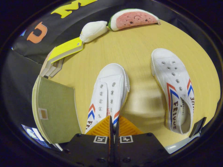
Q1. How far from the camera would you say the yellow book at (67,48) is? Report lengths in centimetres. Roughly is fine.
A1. 36 cm.

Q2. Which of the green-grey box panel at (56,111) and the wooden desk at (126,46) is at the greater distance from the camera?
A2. The wooden desk.

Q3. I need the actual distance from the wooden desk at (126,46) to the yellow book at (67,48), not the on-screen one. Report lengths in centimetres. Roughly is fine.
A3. 37 cm.

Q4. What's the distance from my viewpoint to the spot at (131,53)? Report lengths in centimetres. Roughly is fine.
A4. 24 cm.

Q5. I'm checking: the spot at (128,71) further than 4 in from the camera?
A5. Yes.

